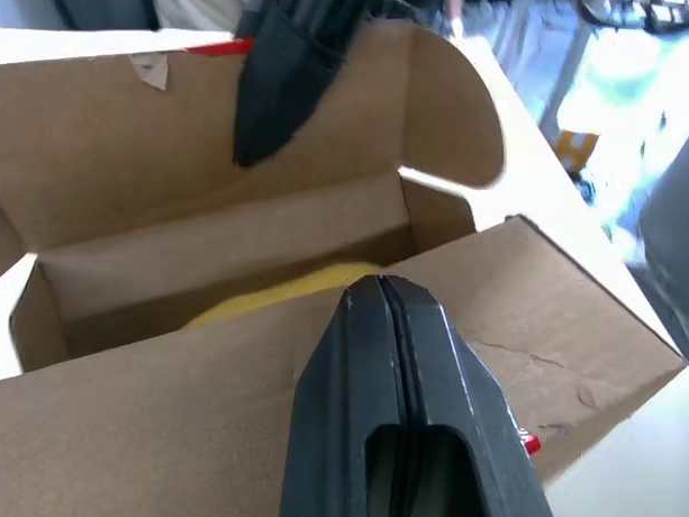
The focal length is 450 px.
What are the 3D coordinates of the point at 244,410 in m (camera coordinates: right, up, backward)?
(-0.020, -0.031, -0.090)

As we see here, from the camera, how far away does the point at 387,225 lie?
0.742 ft

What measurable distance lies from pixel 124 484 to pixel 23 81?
0.132 meters

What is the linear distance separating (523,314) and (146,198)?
0.145 m

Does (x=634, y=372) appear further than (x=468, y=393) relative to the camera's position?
Yes

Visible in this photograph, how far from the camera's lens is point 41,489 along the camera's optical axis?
0.080 meters

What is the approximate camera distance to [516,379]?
0.326 ft

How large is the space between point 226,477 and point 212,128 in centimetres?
12.5

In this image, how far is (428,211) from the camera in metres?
0.221

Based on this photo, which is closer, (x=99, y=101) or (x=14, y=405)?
(x=14, y=405)

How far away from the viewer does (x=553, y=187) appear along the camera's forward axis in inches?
15.03

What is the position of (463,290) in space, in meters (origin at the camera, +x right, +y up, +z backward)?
(0.032, -0.009, -0.120)

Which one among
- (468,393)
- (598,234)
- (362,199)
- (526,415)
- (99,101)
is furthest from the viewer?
(598,234)

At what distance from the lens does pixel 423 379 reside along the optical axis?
0.062 meters

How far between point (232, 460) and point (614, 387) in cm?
8.6

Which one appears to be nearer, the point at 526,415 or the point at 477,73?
the point at 526,415

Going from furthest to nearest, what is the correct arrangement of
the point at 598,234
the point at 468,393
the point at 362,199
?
1. the point at 598,234
2. the point at 362,199
3. the point at 468,393

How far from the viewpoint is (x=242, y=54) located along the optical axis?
0.154 meters

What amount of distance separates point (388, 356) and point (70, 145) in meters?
0.148

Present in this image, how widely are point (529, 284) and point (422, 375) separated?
72 millimetres

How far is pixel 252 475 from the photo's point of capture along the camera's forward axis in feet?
0.266

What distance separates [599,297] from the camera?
4.80 inches

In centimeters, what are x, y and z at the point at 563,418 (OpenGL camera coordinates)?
(4.7, -3.4, -9.3)
